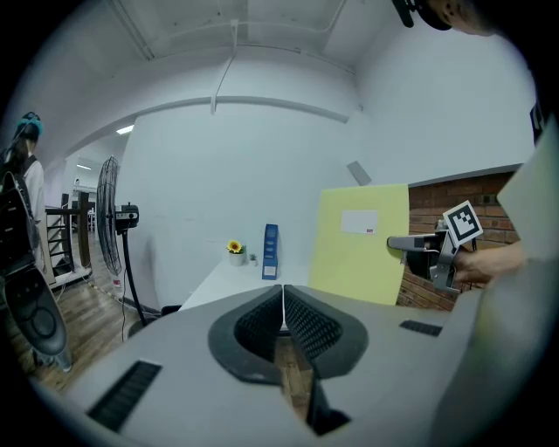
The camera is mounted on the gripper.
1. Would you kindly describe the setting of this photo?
It is an indoor room with white walls, a section of brick wall and a wood-look floor.
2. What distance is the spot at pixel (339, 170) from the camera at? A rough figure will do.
102 cm.
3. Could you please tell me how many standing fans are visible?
One fan
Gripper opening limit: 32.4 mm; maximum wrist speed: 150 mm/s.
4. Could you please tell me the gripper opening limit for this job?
The gripper opening limit is 32.4 mm.
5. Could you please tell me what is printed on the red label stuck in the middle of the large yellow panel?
The label on the yellow panel is actually white rather than red, and any print on it is too small to read.
